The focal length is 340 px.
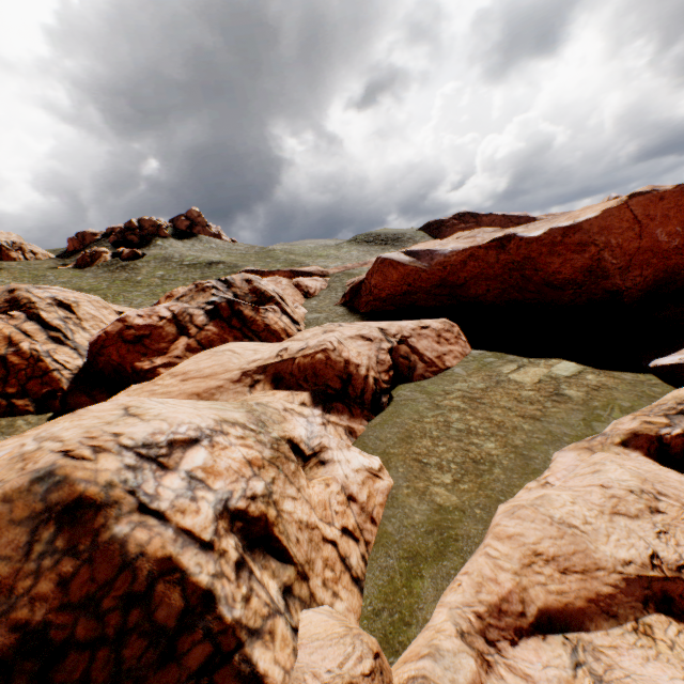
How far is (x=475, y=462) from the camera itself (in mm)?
14195

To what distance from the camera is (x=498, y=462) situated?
46.3 feet

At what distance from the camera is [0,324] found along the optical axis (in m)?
22.5

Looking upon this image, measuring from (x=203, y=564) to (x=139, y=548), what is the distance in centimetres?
114

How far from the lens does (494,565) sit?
27.2 feet

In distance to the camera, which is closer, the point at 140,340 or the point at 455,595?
the point at 455,595

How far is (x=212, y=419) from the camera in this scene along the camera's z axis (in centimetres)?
949

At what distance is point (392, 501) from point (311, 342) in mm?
9447

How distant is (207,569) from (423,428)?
12.0 m

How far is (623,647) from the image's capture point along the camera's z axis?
6926mm

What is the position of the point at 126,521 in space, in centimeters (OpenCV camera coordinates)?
(-384, 319, 610)

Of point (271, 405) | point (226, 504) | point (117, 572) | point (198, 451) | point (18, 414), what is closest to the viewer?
point (117, 572)

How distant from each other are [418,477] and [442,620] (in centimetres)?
612

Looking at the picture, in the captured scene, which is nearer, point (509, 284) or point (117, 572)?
point (117, 572)

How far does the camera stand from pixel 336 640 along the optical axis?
21.8 ft

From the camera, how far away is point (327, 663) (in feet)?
20.5

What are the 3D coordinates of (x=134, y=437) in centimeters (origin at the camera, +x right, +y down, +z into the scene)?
(-453, 208, 745)

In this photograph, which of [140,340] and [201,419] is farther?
[140,340]

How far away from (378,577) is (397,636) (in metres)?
1.49

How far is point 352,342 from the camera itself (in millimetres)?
19891

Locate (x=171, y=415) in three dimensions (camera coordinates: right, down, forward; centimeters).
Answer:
(-436, 187, 874)

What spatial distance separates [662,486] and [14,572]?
15.0m

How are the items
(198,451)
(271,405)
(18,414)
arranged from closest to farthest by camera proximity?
(198,451)
(271,405)
(18,414)
